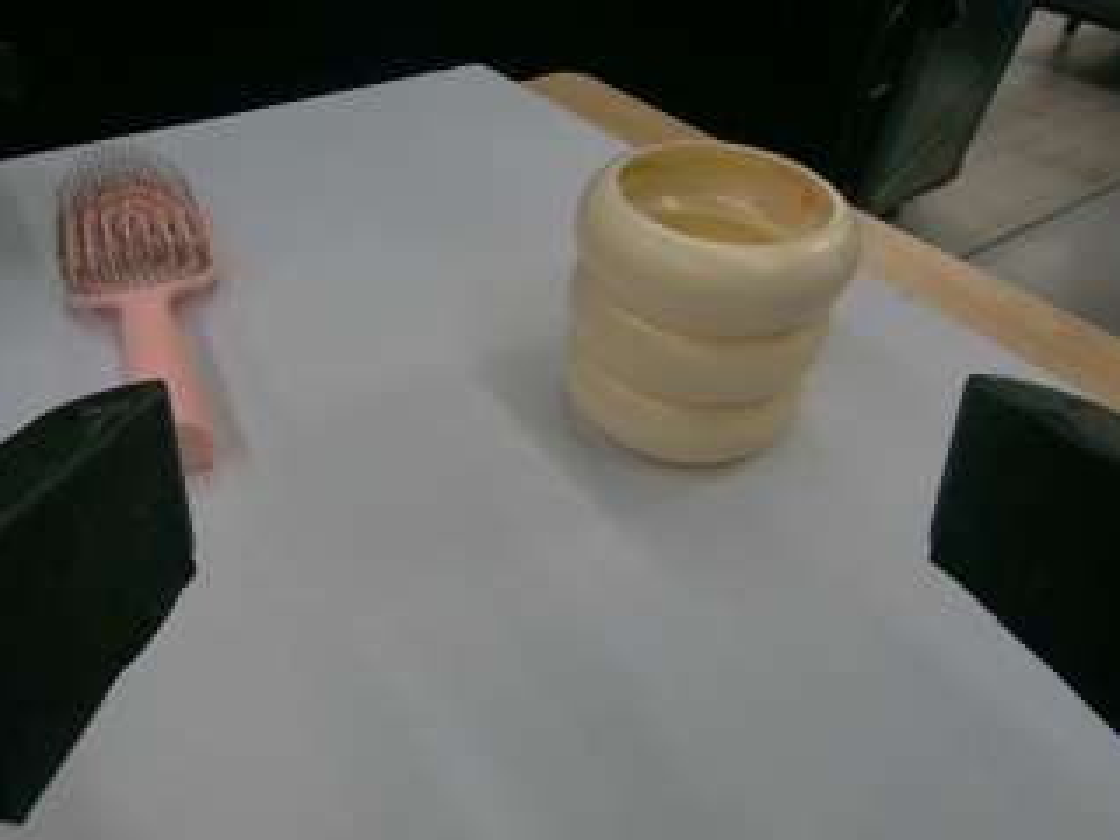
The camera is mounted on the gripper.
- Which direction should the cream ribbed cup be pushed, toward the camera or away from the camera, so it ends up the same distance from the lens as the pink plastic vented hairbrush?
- away from the camera
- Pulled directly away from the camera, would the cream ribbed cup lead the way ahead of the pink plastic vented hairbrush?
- no
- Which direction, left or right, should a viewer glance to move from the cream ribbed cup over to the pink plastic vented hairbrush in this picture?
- left
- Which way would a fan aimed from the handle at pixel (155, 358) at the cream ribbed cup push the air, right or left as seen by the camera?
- right
